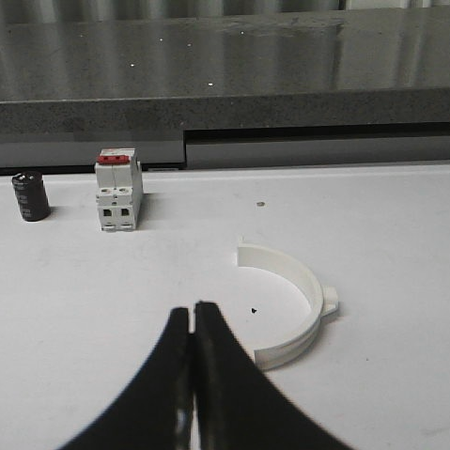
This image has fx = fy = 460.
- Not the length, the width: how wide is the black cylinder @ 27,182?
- Probably around 2.9 centimetres.
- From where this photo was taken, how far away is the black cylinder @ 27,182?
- Depth: 47.5 centimetres.
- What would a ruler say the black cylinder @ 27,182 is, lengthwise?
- It comes to about 5.3 centimetres.
